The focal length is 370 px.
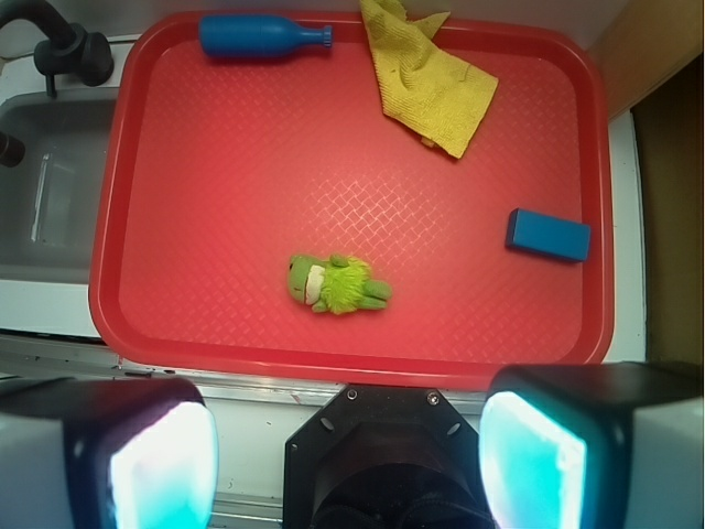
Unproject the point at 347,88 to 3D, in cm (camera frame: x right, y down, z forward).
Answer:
(1.1, -15.6, 30.9)

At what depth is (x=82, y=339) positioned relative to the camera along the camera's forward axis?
300 mm

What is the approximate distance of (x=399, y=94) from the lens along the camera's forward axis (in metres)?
0.298

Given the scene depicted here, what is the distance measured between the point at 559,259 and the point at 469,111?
14.3 cm

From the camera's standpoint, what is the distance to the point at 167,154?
0.999ft

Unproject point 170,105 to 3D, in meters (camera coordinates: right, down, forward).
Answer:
(-0.144, -0.144, 0.308)

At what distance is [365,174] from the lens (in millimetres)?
302

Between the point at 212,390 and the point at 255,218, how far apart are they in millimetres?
143

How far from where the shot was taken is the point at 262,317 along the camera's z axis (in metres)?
0.291

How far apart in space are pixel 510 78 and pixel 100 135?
0.372m

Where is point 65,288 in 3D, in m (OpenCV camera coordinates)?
(-0.233, 0.016, 0.301)

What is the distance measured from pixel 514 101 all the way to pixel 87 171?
38.6cm

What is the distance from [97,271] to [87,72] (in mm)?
184

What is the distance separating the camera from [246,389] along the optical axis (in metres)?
0.289

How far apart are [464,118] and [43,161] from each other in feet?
1.249

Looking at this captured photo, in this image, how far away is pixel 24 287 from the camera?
301 mm

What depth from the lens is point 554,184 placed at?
0.989 ft

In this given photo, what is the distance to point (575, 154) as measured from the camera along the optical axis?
0.304 m
